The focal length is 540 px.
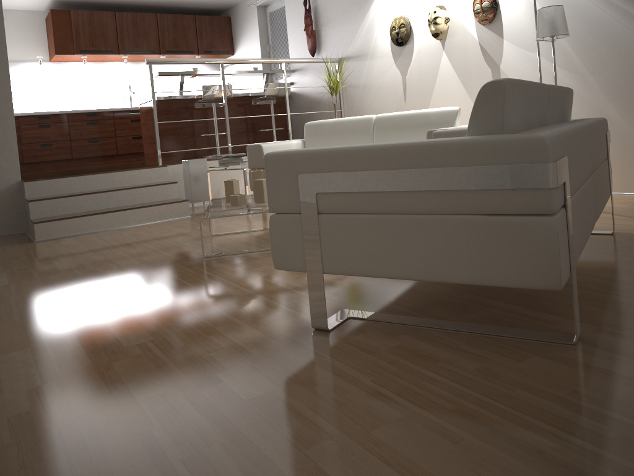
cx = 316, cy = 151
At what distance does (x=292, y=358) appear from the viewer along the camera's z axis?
1.53 meters

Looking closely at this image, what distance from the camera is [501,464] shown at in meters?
0.98

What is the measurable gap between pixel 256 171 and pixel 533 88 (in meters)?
1.80

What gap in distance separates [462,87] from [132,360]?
4.05 m

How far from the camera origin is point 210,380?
56.5 inches

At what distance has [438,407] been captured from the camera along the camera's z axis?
1.20 meters

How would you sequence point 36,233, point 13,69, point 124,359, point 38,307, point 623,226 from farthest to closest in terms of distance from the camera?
point 13,69 > point 36,233 > point 623,226 > point 38,307 > point 124,359

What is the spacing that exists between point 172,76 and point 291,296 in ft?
16.8

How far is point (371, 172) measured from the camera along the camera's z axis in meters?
1.58

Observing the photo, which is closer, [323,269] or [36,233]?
[323,269]

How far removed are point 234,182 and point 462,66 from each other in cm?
265

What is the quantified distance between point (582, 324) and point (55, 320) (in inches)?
73.4

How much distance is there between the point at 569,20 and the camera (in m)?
4.06

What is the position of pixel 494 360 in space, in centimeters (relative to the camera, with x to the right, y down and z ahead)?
(46, 54, 141)

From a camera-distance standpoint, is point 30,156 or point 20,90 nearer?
point 30,156

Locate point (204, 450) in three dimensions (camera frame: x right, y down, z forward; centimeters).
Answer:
(-23, 61, 111)

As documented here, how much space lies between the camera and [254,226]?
3884 millimetres

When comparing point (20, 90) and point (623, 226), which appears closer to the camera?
point (623, 226)

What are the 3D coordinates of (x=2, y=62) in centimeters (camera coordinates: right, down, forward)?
(-268, -76, 463)

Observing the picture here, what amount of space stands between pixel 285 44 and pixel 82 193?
411cm

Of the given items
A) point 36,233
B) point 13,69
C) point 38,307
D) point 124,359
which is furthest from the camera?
point 13,69

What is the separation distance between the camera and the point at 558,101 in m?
2.34

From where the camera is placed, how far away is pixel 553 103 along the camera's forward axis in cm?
223
